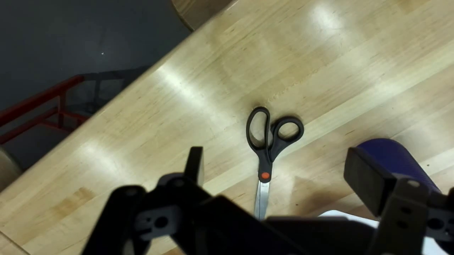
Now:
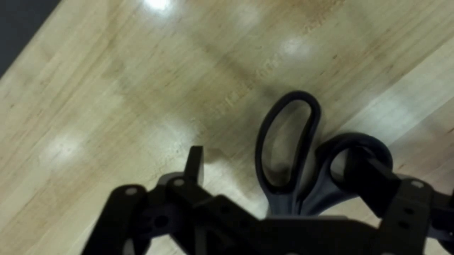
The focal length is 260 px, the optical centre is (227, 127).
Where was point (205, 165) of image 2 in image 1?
[237, 137]
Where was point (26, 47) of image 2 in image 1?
[151, 70]
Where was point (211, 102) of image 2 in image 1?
[245, 109]
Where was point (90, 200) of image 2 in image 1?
[176, 147]
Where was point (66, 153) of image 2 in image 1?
[166, 124]
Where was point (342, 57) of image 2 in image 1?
[308, 98]
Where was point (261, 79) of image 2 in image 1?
[270, 103]
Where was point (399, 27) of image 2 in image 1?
[335, 89]
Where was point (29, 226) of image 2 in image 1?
[141, 156]
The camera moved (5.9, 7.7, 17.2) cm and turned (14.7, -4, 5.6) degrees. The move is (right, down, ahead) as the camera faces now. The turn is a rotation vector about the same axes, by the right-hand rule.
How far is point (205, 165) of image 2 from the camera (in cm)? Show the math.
In image 1: (237, 137)
Lens distortion: small
With the camera's turn undone = (237, 137) rotated by (-14.7, 4, -5.6) degrees = (261, 204)
Shift in x = 261 − 205 = 56 px
Pixels from centre = 261 − 227 = 34 px
Depth = (focal length × move right − pixels from centre × move ahead) / shift = (260 × 5.9 − 34 × 17.2) / 56 = (1534 − 584.8) / 56 = 949.2 / 56 = 16.9 cm
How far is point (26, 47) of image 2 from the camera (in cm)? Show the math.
In image 1: (151, 70)
Lens distortion: small
With the camera's turn undone = (151, 70) rotated by (-14.7, 4, -5.6) degrees = (170, 144)
Shift in x = 170 − 26 = 144 px
Pixels from centre = 170 − 227 = -57 px
Depth = (focal length × move right − pixels from centre × move ahead) / shift = (260 × 5.9 − (-57) × 17.2) / 144 = (1534 − (-980.4)) / 144 = 2514.4 / 144 = 17.5 cm
